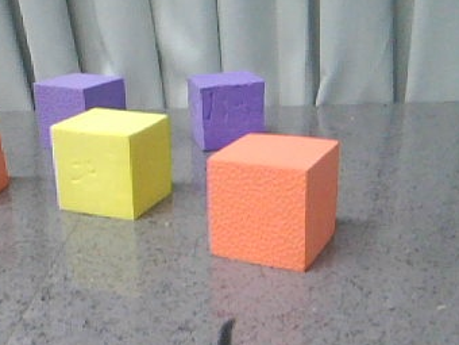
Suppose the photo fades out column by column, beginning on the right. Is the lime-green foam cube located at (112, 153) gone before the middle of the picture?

no

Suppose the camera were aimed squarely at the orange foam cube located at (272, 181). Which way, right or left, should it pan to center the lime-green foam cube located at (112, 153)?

left

